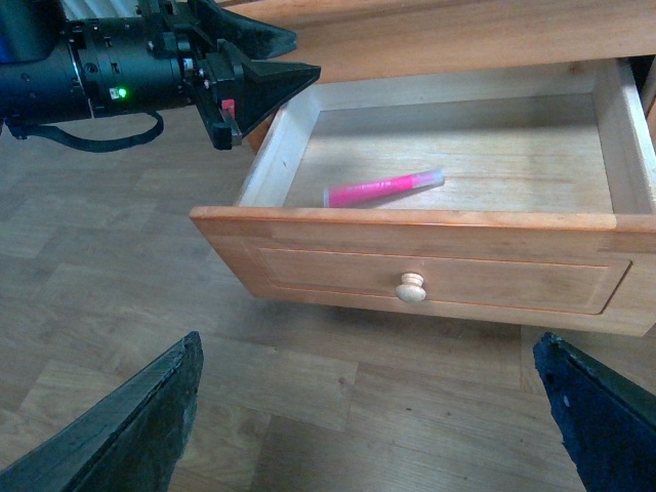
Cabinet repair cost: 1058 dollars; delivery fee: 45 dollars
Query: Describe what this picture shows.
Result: A robot arm with a black gripper is next to a wooden drawer holding a pink tube-shaped object, above a wood-look floor.
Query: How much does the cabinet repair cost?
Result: The cabinet repair costs 1058 dollars.
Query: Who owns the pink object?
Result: The photo can't tell me who owns it.
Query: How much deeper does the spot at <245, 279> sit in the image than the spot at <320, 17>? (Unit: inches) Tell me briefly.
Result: Estimated 3.2 inches.
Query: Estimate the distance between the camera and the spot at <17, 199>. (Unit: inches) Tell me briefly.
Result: Maybe 47.5 inches.
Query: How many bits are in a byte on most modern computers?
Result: A byte has eight bits.
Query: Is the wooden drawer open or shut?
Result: It's open
